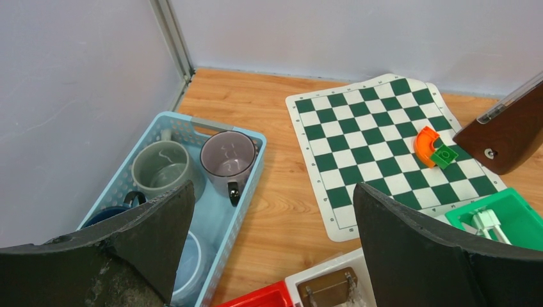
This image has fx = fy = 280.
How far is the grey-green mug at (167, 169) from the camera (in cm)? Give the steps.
True size ~ 9.6 cm
Edges: (131, 169), (192, 169)
Apparent size = 192 - 131 = 61 px
Distance from the camera = focal length * true size / apparent size = 280 * 9.6 / 61 = 44.1 cm
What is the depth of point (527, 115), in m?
0.424
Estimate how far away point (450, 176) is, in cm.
50.3
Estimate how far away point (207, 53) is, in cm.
66.7
